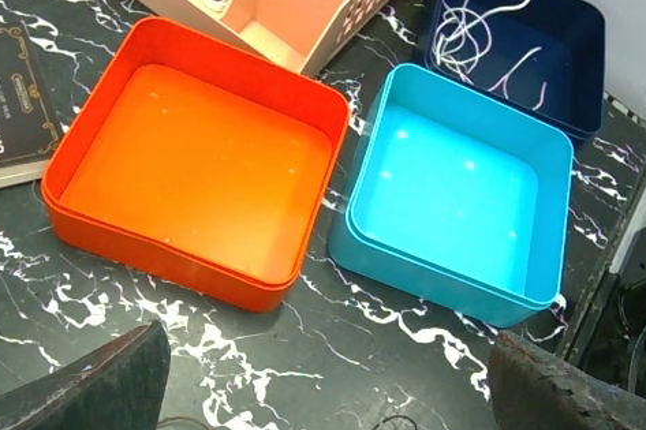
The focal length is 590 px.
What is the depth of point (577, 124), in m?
0.607
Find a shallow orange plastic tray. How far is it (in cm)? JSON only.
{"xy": [187, 175], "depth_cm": 47.8}
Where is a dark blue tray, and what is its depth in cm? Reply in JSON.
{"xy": [557, 25], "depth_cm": 65.5}
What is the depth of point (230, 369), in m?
0.432
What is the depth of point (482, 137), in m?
0.574
